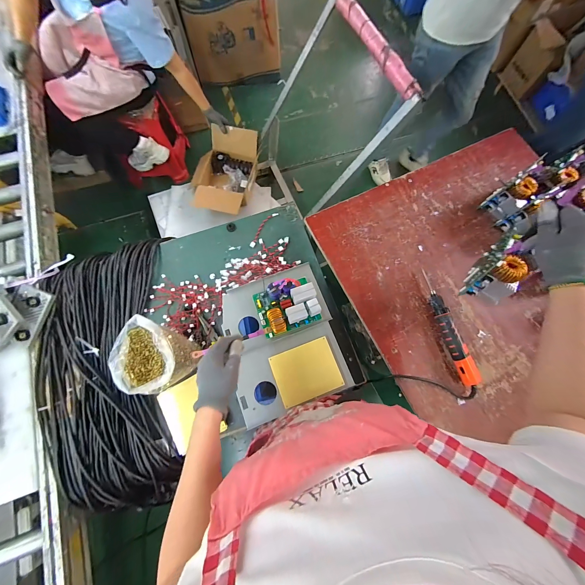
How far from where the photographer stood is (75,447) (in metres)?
0.627

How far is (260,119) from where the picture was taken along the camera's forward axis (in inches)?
75.75

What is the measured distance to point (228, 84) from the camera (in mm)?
1983

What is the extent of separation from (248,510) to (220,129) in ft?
5.316

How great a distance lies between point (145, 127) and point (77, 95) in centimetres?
29.9

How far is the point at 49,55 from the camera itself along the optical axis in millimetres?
1165

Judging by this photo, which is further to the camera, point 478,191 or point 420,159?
point 420,159

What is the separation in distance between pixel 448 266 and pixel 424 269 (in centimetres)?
7.3

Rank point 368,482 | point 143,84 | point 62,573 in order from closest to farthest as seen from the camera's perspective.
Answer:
point 368,482 → point 62,573 → point 143,84

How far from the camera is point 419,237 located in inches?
29.93

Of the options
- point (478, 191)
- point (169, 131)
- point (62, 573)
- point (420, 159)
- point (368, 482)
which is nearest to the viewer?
point (368, 482)

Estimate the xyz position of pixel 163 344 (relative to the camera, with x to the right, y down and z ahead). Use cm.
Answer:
(-30.5, 12.3, 60.7)

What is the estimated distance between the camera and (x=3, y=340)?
2.264 ft

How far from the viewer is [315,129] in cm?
203.4

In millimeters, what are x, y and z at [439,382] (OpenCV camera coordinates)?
(373, 228, 654)

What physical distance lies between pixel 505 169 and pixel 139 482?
1398 millimetres

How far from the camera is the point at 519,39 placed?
1.649 m

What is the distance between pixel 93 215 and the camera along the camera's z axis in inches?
67.84

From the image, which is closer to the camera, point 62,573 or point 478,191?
point 62,573

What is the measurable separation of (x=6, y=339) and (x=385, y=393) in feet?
4.015

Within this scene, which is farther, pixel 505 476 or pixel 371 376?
pixel 371 376

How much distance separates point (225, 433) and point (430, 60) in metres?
1.531

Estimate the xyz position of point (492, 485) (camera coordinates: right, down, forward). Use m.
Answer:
(0.152, 0.147, 0.196)
